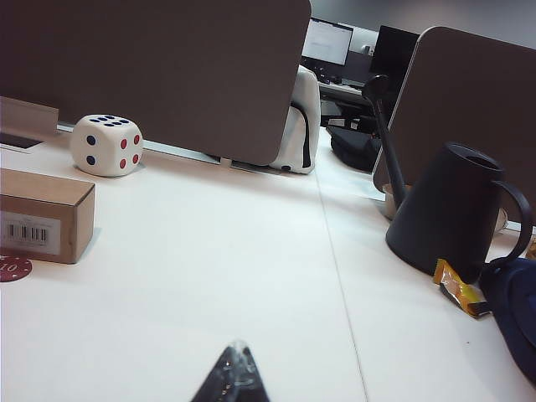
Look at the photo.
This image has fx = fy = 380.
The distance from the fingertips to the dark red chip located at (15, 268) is 14.3 in.
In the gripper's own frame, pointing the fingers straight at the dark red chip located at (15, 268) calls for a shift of 9.6 in left and 6.5 in down.
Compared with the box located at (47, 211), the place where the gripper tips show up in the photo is lower.
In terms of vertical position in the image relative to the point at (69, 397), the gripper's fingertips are further up.
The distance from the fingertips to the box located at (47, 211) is 13.6 in.
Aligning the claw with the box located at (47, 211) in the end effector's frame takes 8.4 in left and 4.8 in down.
